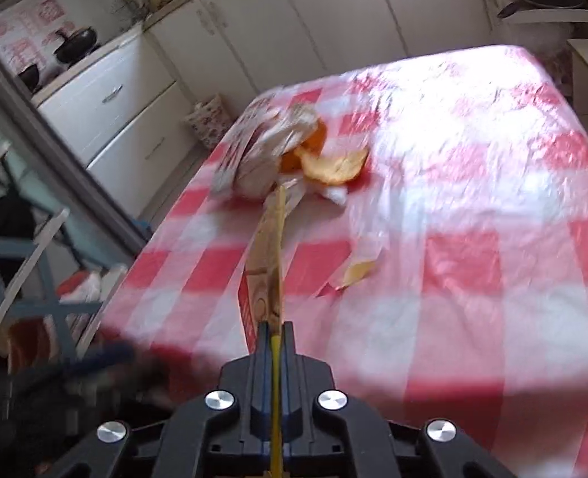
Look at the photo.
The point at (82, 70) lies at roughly 114.9 centimeters from the camera.
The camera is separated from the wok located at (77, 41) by 128.3 centimeters.
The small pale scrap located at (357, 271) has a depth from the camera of 25.3 centimeters.
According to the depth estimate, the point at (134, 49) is 137.9 centimeters from the camera.
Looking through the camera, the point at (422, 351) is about 18.5 centimeters away.
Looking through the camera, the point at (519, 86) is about 32.2 centimeters away.
